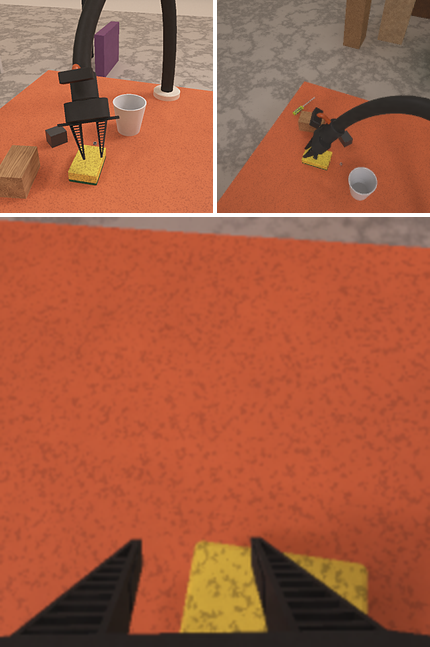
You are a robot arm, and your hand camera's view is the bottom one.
Need depth of the spot at column 97, row 407 from the camera. Reply in plain English.
Close to 270 mm.
is the spot at column 114, row 446 nearer to camera compared to the spot at column 213, row 248
Write 1 for yes and 0 for no.
1
distance from camera to the spot at column 19, row 615? Reply in plain English.
Depth: 229 mm.
The spot at column 295, row 522 — depth? Reply in plain English.
Its depth is about 230 mm.
If I'm looking through this camera, how far away is the spot at column 120, row 467? Reply in plain English.
I'd say 253 mm.
Determine the distance from the spot at column 97, row 407 to the spot at column 114, row 446. Reply in plain English.
I'd say 27 mm.
I'd like to know the distance between the spot at column 295, row 522 and the spot at column 19, row 615. Reply in plain English.
Approximately 131 mm.
